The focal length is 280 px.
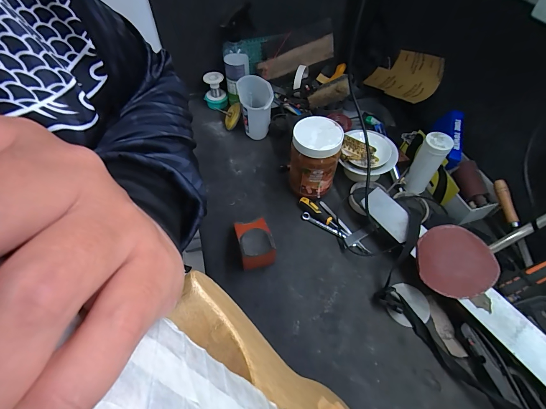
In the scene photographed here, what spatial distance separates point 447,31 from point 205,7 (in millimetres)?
564

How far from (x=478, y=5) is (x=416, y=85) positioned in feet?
0.588

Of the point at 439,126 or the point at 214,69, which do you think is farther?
the point at 214,69

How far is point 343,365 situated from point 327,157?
1.128 feet

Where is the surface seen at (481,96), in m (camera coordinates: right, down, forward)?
(0.398, -0.206, 0.543)

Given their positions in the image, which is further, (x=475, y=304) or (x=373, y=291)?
(x=373, y=291)

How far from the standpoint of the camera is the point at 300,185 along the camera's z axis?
0.590m

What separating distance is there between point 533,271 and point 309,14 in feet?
2.514

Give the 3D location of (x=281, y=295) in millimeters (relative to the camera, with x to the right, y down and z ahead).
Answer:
(15, 162, 506)

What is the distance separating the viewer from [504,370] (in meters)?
0.416

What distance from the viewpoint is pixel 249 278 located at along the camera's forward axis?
52.1 centimetres

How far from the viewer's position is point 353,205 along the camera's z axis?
23.90 inches

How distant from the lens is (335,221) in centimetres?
58.2

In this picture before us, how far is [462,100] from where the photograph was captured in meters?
0.568

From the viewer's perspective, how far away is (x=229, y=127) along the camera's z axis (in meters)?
0.738

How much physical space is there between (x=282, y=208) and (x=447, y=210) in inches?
13.33

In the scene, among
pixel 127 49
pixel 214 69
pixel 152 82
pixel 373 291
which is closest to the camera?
pixel 127 49

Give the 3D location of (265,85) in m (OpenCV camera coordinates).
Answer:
(-0.020, -0.305, 0.730)

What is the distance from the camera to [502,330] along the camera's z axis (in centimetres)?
41.5

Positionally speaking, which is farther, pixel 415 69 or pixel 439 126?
pixel 415 69

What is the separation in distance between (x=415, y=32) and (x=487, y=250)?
21.23 inches

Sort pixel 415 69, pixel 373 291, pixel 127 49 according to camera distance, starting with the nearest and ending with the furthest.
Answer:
pixel 127 49 < pixel 373 291 < pixel 415 69

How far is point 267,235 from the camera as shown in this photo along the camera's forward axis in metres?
0.504
